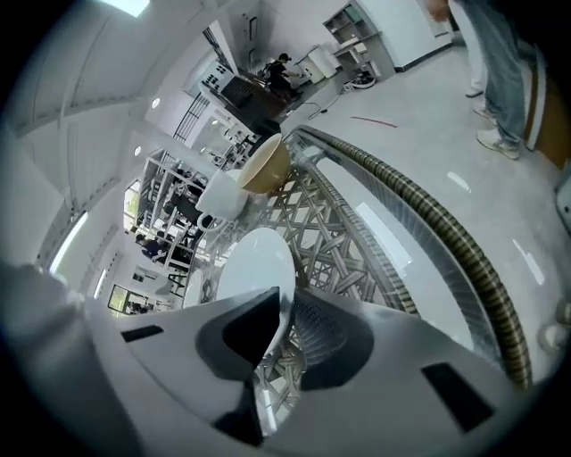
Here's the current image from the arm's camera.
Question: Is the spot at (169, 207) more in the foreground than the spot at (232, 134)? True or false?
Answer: True.

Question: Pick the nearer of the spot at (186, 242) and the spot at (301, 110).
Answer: The spot at (301, 110).

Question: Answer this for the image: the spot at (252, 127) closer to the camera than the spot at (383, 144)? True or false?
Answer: False.

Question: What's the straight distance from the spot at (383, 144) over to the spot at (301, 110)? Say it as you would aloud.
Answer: Two hundred one centimetres.

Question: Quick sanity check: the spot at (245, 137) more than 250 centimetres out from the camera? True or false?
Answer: False.

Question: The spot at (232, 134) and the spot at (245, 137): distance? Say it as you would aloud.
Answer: Two hundred fifty-one centimetres.

